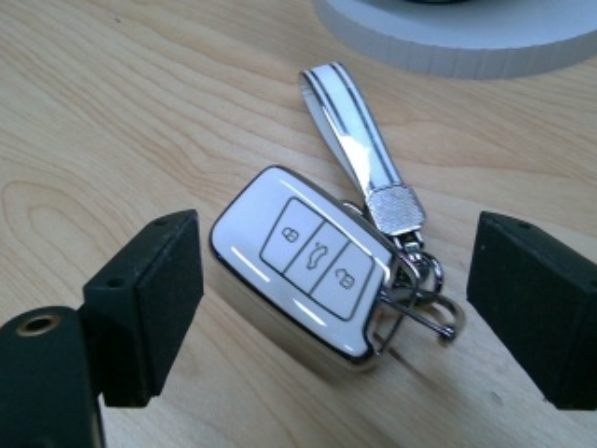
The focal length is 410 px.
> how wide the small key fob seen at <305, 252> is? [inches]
About 1.4 in.
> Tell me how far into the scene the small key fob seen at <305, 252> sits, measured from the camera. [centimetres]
Looks like 12.0 cm.
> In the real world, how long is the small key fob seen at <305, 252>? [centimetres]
That's around 5.6 cm.
